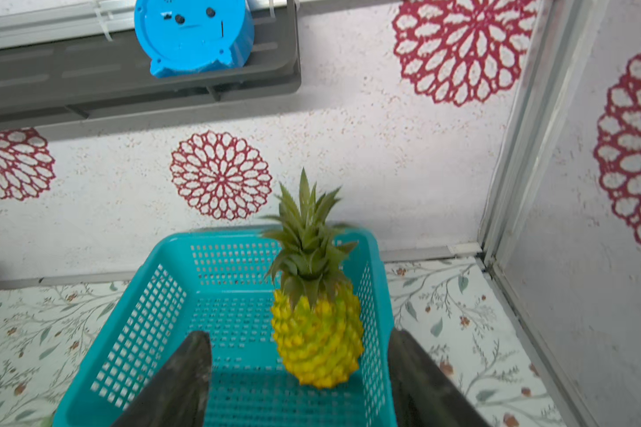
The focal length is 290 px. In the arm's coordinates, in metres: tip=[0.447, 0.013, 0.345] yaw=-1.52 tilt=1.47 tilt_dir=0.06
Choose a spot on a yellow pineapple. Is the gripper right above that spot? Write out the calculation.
Yellow pineapple: pixel (317, 347)
Where the gripper would land: below the picture
Offset right in the picture: about -0.016 m
Offset up in the picture: about 0.127 m
Picture right, in the arm's axes = (cos(yaw), sin(yaw)) = (cos(-1.52), sin(-1.52)) = (0.051, -0.999)
Picture up, in the arm's axes = (-sin(yaw), cos(yaw)) = (0.999, 0.051)
Move = offset right * picture right + offset up * picture up = -0.016 * (0.051, -0.999) + 0.127 * (0.999, 0.051) = (0.126, 0.022) m
New position = tip + move = (0.447, 0.013) + (0.126, 0.022) = (0.573, 0.035) m
Length of the move = sqrt(0.126^2 + 0.022^2) = 0.128 m
Lined up (within 0.02 m)? 0.128 >= 0.02, so no
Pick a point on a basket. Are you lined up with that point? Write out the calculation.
Basket: pixel (138, 334)
Where the gripper would land: below the picture
Offset right in the picture: about -0.266 m
Offset up in the picture: about 0.184 m
Picture right, in the arm's axes = (cos(yaw), sin(yaw)) = (cos(-1.52), sin(-1.52)) = (0.051, -0.999)
Picture up, in the arm's axes = (-sin(yaw), cos(yaw)) = (0.999, 0.051)
Move = offset right * picture right + offset up * picture up = -0.266 * (0.051, -0.999) + 0.184 * (0.999, 0.051) = (0.170, 0.275) m
New position = tip + move = (0.447, 0.013) + (0.170, 0.275) = (0.617, 0.288) m
Length of the move = sqrt(0.170^2 + 0.275^2) = 0.323 m
Lined up (within 0.02 m)? 0.323 >= 0.02, so no
